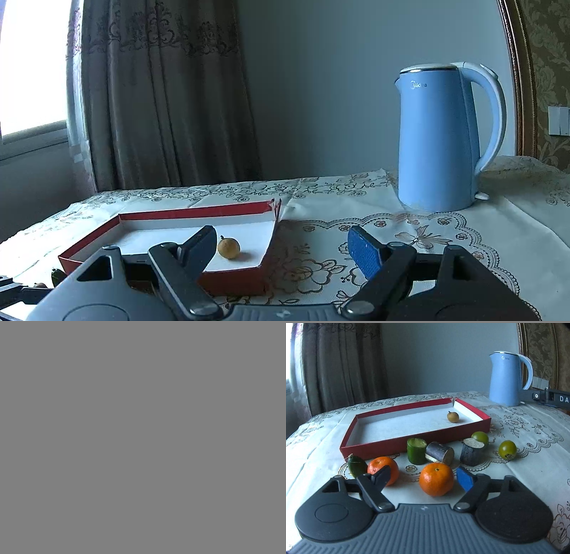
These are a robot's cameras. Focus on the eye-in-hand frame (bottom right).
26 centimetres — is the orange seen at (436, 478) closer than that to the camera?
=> yes
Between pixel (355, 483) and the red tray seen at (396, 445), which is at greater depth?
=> red tray seen at (396, 445)
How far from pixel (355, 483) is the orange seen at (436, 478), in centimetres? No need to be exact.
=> 9
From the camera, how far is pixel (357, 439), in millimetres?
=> 288
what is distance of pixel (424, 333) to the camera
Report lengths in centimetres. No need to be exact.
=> 90
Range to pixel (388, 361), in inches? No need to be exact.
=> 44
